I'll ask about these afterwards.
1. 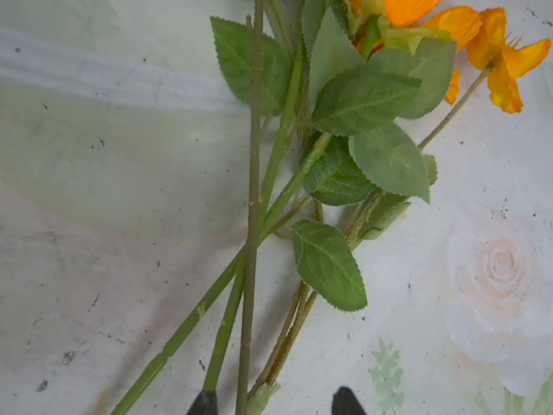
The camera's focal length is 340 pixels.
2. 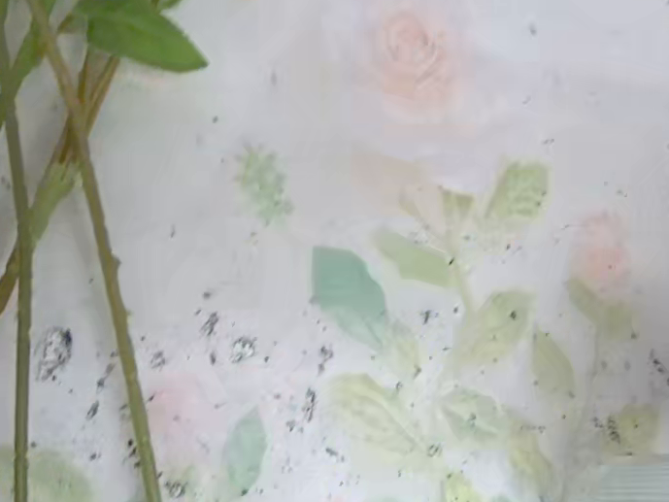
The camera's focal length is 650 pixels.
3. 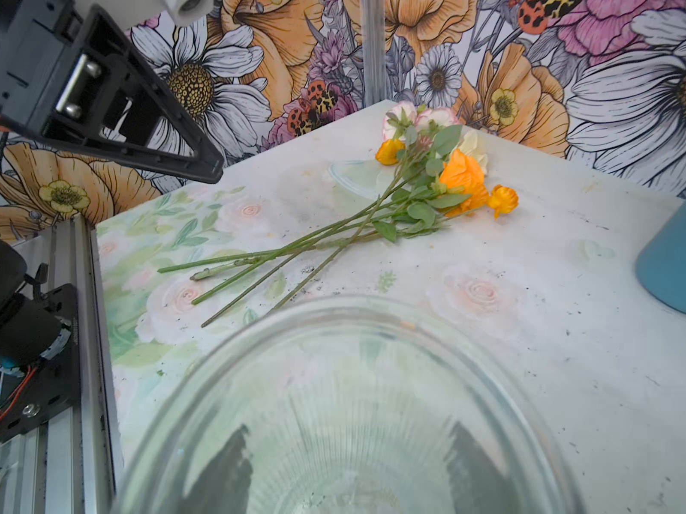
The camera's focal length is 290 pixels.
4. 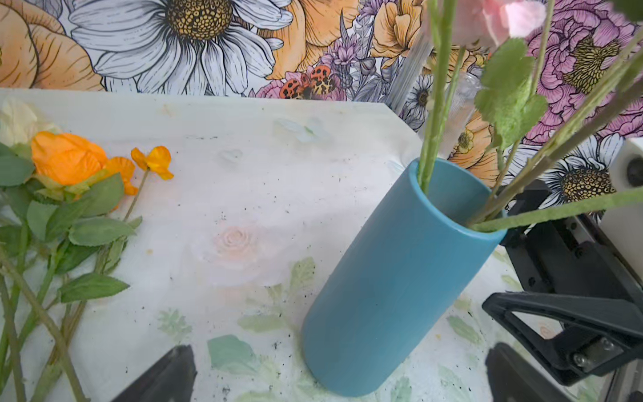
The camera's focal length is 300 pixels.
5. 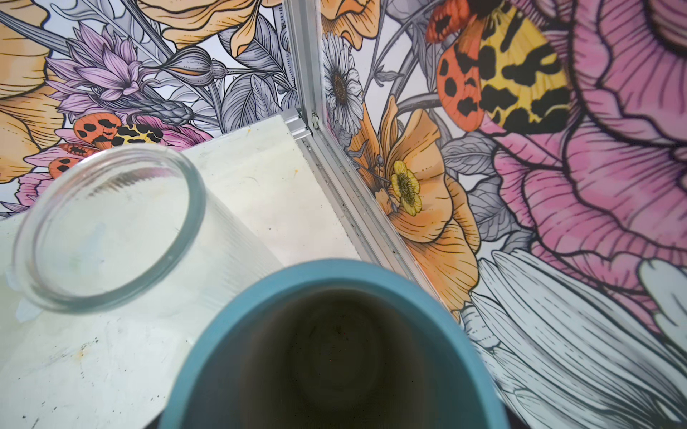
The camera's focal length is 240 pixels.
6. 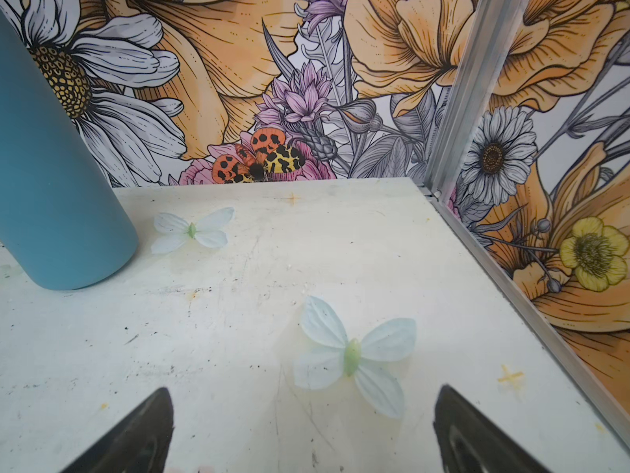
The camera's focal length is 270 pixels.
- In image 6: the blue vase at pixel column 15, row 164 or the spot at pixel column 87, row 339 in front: The blue vase at pixel column 15, row 164
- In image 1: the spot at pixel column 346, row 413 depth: 8.1 centimetres
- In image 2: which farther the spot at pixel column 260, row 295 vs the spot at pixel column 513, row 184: The spot at pixel column 513, row 184
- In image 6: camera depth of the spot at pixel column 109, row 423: 17.0 centimetres
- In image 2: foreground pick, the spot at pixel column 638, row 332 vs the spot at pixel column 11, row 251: The spot at pixel column 11, row 251
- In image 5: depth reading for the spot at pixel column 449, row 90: 17.7 centimetres
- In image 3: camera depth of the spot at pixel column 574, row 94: 45.9 centimetres
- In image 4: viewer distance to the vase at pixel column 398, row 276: 19.1 centimetres
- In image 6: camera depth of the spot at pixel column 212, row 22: 32.8 centimetres
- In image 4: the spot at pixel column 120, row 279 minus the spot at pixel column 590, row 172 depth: -26.1 centimetres
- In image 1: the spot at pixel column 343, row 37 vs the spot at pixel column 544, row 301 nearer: The spot at pixel column 343, row 37
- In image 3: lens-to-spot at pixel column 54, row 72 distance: 13.8 centimetres
